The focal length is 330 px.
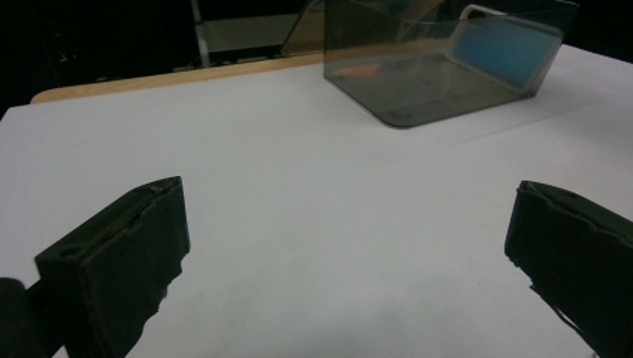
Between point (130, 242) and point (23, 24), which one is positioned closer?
point (130, 242)

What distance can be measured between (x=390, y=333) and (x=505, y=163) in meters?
0.196

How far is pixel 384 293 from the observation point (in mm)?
180

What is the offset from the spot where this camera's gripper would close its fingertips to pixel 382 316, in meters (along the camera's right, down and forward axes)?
(0.025, 0.065, 0.056)

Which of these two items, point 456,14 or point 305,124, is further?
point 456,14

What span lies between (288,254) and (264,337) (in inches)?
2.07

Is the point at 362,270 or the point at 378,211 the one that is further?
the point at 378,211

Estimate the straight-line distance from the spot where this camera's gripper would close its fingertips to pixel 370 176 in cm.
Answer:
15.2

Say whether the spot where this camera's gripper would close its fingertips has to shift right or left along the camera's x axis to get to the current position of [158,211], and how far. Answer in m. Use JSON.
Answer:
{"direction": "left", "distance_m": 0.045}

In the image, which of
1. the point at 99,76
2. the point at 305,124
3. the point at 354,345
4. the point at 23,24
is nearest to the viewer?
the point at 354,345

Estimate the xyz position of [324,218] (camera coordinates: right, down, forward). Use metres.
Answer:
(0.006, 0.027, 0.224)

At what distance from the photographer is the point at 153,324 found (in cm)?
16.4

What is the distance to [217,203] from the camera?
234mm

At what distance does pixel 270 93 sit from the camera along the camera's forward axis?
1.246ft

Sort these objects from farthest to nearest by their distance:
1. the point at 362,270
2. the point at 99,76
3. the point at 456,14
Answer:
the point at 99,76 > the point at 456,14 > the point at 362,270

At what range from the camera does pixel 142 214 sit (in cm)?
6.8

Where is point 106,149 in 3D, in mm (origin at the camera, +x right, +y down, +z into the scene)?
(-186, -26, 285)

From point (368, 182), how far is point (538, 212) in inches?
7.05

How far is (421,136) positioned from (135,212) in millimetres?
284

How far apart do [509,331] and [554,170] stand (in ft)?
0.566

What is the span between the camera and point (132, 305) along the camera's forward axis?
0.210 feet

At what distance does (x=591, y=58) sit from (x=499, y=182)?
16.61 inches

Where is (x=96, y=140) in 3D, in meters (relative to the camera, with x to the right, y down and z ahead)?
(-0.203, -0.035, 0.296)

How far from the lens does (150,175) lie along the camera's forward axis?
0.258 metres

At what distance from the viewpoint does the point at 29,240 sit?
204mm

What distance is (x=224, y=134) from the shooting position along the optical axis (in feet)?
1.009

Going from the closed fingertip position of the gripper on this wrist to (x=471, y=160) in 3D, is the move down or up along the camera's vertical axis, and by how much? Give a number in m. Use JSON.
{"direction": "up", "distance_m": 0.024}
